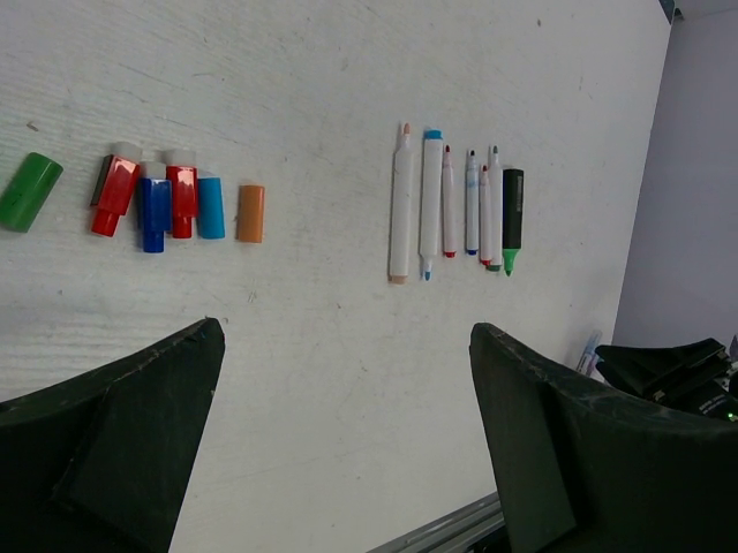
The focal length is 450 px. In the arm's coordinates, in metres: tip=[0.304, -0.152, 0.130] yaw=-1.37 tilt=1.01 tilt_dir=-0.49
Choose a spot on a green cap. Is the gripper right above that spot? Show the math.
Green cap: at (37, 175)
Going straight down, the gripper lands at: (189, 286)
Error right in the picture ≈ -0.061 m
Error up in the picture ≈ 0.052 m
Picture right, in the arm's axes = (cos(yaw), sin(yaw)) = (cos(-1.37), sin(-1.37)) = (0.199, -0.980)
Picture up, in the arm's axes = (-sin(yaw), cos(yaw)) = (0.980, 0.199)
Move = error right × picture right + error up × picture up = -0.061 × (0.199, -0.980) + 0.052 × (0.980, 0.199) = (0.039, 0.070) m
New position = tip + move = (0.304, -0.152) + (0.039, 0.070) = (0.343, -0.082) m
Length of the move = √(0.039² + 0.070²) = 0.080 m
Lined up (within 0.02 m)? 0.080 ≥ 0.02, so no
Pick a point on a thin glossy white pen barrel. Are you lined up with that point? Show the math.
Thin glossy white pen barrel: at (404, 156)
Going straight down, the gripper lands at: (189, 286)
Error right in the picture ≈ 0.152 m
Error up in the picture ≈ 0.073 m
Picture right, in the arm's axes = (cos(yaw), sin(yaw)) = (cos(-1.37), sin(-1.37)) = (0.199, -0.980)
Picture up, in the arm's axes = (-sin(yaw), cos(yaw)) = (0.980, 0.199)
Move = error right × picture right + error up × picture up = 0.152 × (0.199, -0.980) + 0.073 × (0.980, 0.199) = (0.102, -0.134) m
New position = tip + move = (0.304, -0.152) + (0.102, -0.134) = (0.406, -0.286) m
Length of the move = √(0.102² + (-0.134)²) = 0.168 m
Lined up (within 0.02 m)? 0.168 ≥ 0.02, so no
